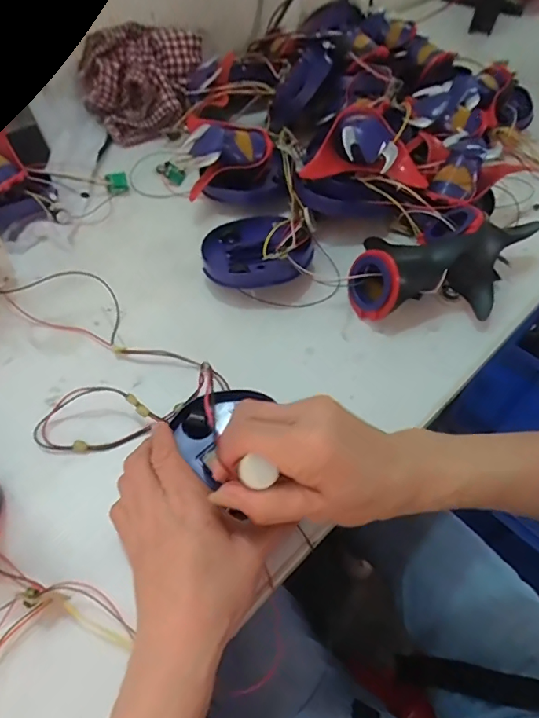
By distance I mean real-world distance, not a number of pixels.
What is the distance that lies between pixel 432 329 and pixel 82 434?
31.9 centimetres

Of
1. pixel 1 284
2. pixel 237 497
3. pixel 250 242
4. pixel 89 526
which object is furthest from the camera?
pixel 250 242

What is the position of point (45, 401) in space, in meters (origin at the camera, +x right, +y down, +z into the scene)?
(-0.185, 0.035, 0.396)

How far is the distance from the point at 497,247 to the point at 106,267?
1.289ft

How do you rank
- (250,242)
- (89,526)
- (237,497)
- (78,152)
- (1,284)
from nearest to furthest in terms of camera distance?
(237,497) < (89,526) < (1,284) < (250,242) < (78,152)

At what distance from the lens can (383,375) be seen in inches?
16.57

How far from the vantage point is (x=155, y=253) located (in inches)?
19.84

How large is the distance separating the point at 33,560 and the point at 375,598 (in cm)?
76.3

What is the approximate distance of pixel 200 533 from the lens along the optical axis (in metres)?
0.270

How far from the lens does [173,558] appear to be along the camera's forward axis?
262 mm

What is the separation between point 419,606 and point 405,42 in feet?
2.358

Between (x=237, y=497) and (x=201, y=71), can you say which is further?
(x=201, y=71)

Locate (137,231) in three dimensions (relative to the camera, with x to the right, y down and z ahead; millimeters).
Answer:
(-144, -140, 526)

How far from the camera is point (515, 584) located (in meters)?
0.488

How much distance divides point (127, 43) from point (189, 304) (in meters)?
0.376

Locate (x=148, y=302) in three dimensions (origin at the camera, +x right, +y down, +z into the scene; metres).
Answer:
(-0.116, -0.054, 0.461)

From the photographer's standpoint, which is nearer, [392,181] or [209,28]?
[392,181]

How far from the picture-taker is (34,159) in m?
0.555

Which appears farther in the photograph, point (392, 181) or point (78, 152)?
point (78, 152)

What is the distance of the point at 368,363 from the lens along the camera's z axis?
429 mm

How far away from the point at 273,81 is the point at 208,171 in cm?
22.1

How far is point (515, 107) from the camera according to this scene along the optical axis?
631 mm

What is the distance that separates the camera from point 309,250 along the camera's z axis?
1.531ft
